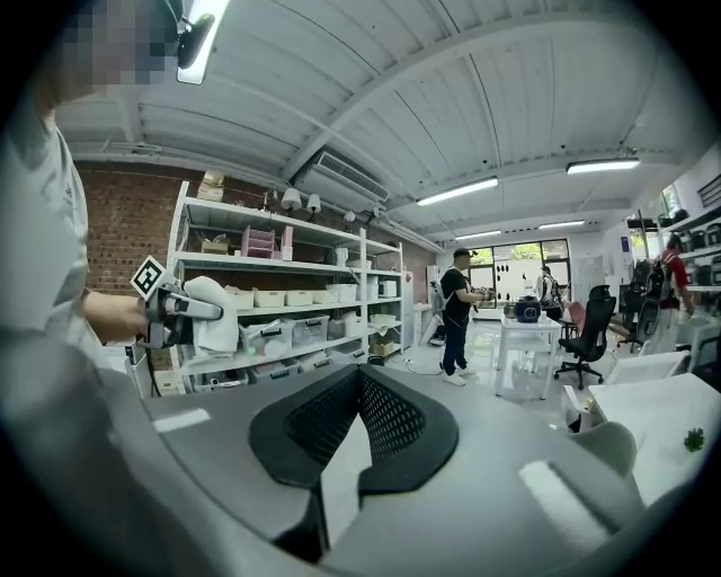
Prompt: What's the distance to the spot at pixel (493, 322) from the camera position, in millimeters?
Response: 4699 millimeters from the camera.

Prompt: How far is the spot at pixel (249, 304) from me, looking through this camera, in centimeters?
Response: 124.4 centimeters, roughly.

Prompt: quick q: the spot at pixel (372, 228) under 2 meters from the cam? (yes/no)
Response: No

